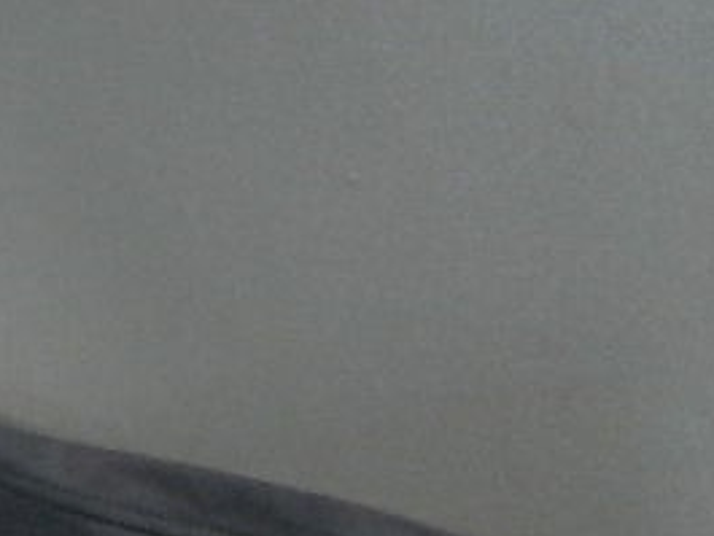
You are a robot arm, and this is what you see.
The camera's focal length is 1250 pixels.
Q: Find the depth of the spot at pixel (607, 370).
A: 9.7in
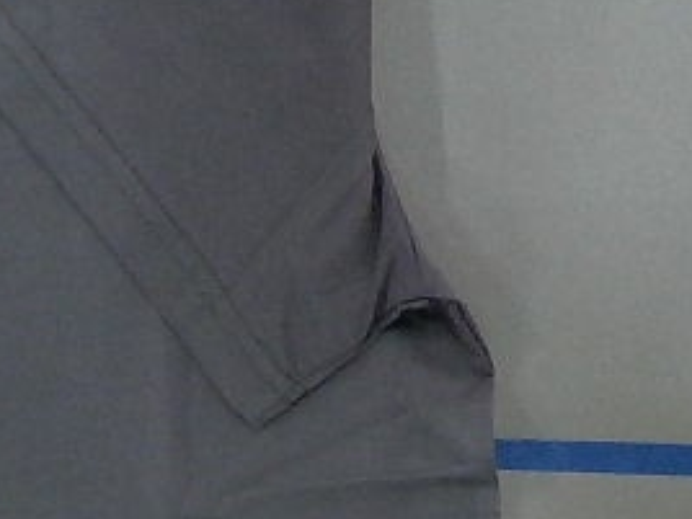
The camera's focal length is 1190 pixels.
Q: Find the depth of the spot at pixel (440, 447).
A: 14.6in
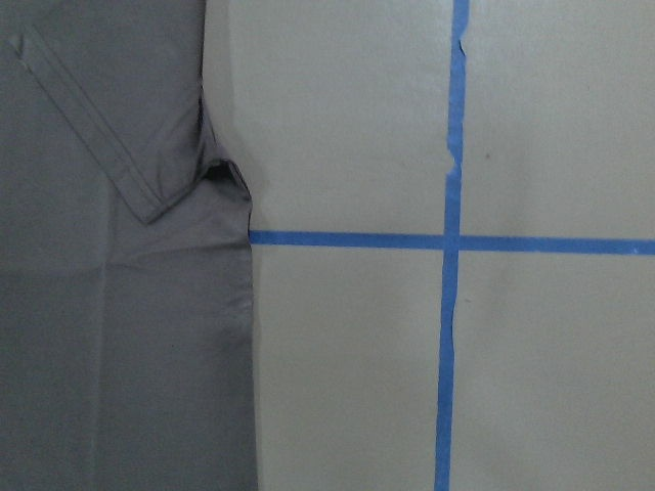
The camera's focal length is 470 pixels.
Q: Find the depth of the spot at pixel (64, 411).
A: 13.5in
